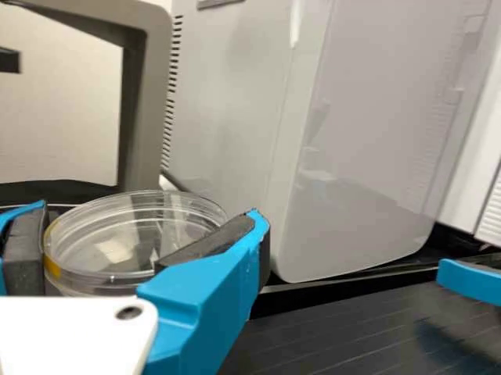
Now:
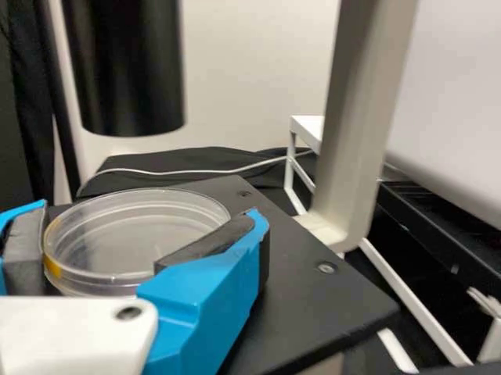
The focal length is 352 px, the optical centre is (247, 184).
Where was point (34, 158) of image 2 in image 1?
out of view
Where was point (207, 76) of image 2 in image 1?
[60, 117]
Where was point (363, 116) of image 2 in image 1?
[137, 176]
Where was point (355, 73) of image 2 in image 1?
[131, 147]
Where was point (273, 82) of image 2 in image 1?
hidden
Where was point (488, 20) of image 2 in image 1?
[231, 116]
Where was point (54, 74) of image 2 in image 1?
out of view
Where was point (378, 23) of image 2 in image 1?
[139, 119]
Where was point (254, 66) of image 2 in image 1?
[110, 111]
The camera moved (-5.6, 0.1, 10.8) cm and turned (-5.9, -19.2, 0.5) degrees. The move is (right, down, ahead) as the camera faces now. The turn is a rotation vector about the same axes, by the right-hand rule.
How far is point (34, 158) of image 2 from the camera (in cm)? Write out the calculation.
In image 1: out of view, so can't triangulate
Depth ≈ 87.5 cm
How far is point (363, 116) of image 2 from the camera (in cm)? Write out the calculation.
In image 1: (137, 176)
Lens distortion: small
Without the rotation = (137, 176) rotated by (5.9, 19.2, -0.5) degrees = (258, 141)
Disparity in x = 258 - 363 = -105 px
Pixels from centre = 258 - 247 = 11 px
Depth = (focal length × move right - pixels from centre × move ahead) / disparity = (352 × (-5.6) - 11 × 10.8) / (-105) = (-1971.2 - 118.8) / (-105) = -2090 / (-105) = 19.9 cm
